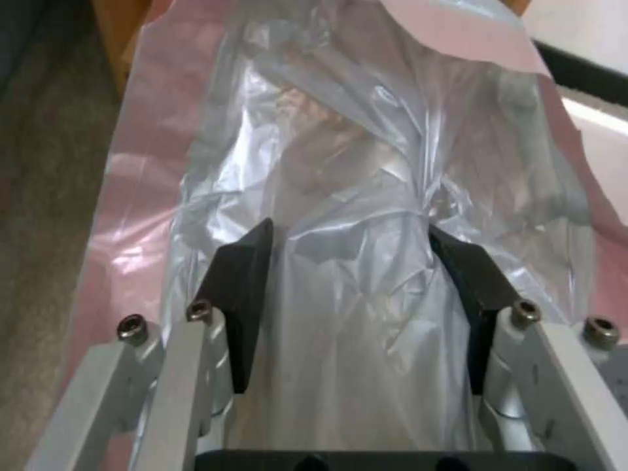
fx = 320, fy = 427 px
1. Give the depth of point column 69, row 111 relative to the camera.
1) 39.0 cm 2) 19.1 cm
1
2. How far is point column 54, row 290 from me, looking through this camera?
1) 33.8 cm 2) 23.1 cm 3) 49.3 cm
1
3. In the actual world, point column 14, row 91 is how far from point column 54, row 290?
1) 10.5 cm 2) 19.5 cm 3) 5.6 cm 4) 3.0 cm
2
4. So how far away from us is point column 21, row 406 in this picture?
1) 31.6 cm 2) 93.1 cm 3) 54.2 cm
1
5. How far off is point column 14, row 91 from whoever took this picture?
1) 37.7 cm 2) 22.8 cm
1
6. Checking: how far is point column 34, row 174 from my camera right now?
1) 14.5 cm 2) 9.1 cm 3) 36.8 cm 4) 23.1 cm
3
